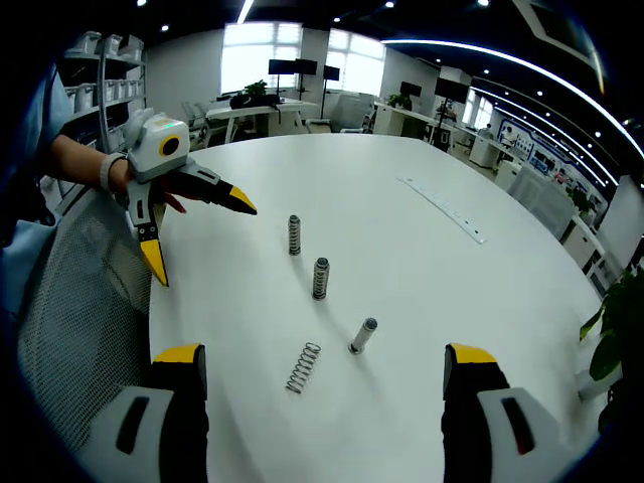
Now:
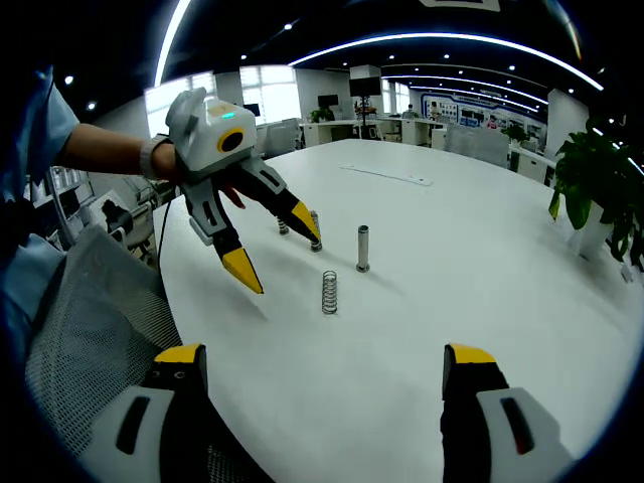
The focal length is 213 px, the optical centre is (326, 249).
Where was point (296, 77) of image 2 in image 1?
[385, 56]
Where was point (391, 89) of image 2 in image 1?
[476, 101]
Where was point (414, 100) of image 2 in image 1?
[494, 121]
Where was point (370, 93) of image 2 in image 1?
[455, 98]
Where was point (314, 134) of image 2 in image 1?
[386, 117]
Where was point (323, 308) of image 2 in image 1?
[290, 377]
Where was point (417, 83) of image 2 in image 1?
[502, 106]
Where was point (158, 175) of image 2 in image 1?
moved
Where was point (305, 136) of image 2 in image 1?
[377, 116]
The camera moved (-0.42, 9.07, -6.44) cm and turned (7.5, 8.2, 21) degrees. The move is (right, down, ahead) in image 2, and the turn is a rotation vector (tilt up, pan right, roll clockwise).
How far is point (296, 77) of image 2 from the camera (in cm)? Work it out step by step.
In image 1: (385, 56)
Lens distortion: too large to triangulate
Depth: about 419.6 cm
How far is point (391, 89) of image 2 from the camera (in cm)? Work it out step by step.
In image 1: (476, 101)
Lens distortion: too large to triangulate
Depth: about 536.5 cm
